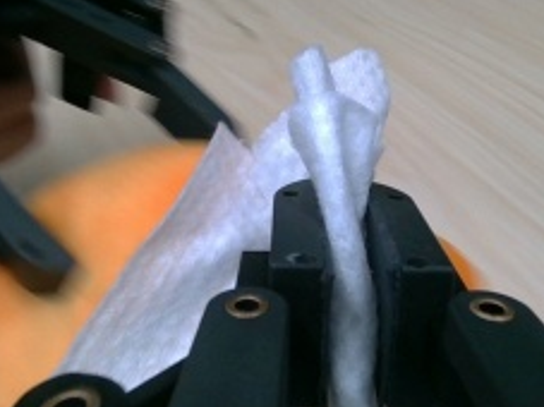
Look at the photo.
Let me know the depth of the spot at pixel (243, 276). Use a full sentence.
Looking through the camera, the spot at pixel (243, 276) is about 3.3 inches away.
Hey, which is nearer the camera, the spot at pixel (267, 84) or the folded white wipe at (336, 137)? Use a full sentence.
The nearer to the camera, of the spot at pixel (267, 84) and the folded white wipe at (336, 137), is the folded white wipe at (336, 137).
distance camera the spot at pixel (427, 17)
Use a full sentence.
The camera is separated from the spot at pixel (427, 17) by 15.0 inches.
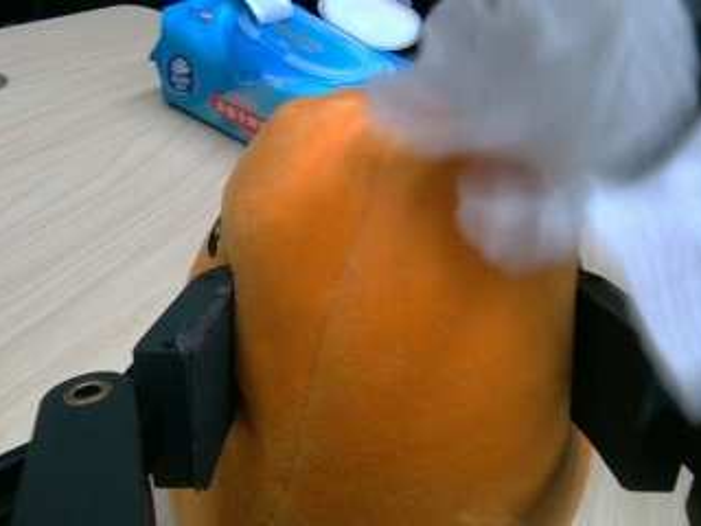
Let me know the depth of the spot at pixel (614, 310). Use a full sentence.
Looking through the camera, the spot at pixel (614, 310) is about 3.0 inches away.
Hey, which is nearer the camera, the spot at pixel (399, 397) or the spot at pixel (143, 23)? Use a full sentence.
The nearer to the camera, of the spot at pixel (399, 397) and the spot at pixel (143, 23), is the spot at pixel (399, 397).
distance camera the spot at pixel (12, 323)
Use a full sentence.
The camera is separated from the spot at pixel (12, 323) by 8.0 inches.
